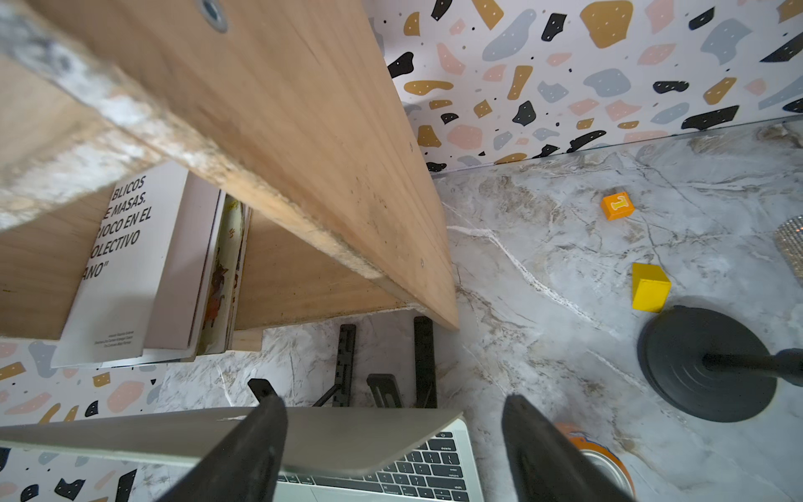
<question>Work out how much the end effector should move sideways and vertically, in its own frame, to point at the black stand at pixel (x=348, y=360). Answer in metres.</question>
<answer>left by 0.082 metres, then down by 0.275 metres</answer>
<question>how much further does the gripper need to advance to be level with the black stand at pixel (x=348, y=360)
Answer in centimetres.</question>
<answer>27.7 centimetres</answer>
